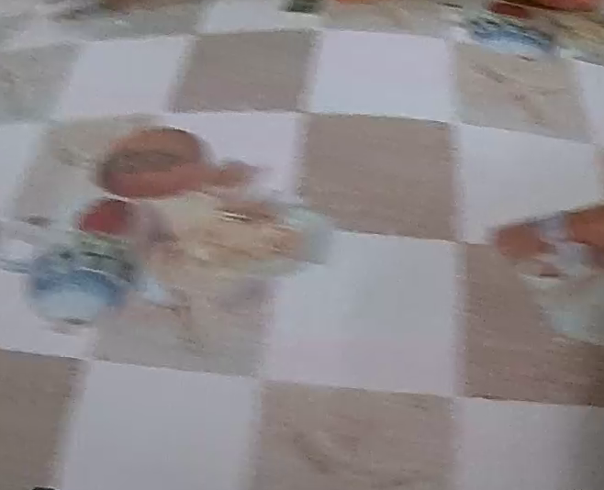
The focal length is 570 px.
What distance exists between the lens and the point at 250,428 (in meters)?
0.18

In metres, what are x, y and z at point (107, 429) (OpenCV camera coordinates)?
(-0.068, 0.063, 0.180)

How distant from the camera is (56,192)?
0.24 metres

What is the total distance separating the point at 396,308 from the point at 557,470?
0.08 meters

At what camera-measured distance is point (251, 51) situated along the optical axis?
28.0 centimetres

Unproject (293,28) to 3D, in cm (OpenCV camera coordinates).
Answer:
(-0.5, -11.7, 28.9)

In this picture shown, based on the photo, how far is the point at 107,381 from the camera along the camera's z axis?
0.19 metres

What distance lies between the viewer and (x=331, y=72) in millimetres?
266

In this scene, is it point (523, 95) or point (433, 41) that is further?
point (433, 41)

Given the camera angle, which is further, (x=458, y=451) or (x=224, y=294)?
(x=224, y=294)

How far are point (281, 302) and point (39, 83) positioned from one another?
201 mm

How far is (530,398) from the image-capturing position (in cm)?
17.5

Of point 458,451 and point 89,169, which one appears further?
point 89,169

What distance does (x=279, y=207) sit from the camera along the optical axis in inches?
8.89

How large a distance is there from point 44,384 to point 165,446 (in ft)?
0.18

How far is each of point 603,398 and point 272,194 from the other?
0.15 metres

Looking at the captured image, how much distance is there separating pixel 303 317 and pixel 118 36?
21.2 cm

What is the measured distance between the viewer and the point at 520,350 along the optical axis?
18.5 centimetres

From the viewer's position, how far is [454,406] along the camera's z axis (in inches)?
6.93

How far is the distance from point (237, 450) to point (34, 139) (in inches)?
7.60

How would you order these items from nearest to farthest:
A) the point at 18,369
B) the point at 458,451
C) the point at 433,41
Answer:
the point at 458,451, the point at 18,369, the point at 433,41

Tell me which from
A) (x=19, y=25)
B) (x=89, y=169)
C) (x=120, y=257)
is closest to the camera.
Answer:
(x=120, y=257)

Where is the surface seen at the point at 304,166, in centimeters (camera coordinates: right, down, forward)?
(0.1, -3.3, 23.6)
